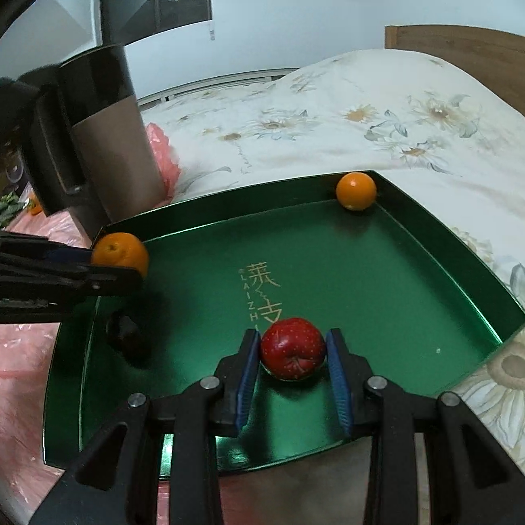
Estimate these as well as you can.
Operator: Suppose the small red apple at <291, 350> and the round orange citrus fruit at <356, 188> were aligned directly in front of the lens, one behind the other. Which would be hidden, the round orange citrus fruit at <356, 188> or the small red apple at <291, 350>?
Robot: the round orange citrus fruit
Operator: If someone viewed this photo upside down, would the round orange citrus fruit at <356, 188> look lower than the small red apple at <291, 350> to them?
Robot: yes
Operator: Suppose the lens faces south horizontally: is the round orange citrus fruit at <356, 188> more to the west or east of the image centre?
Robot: west
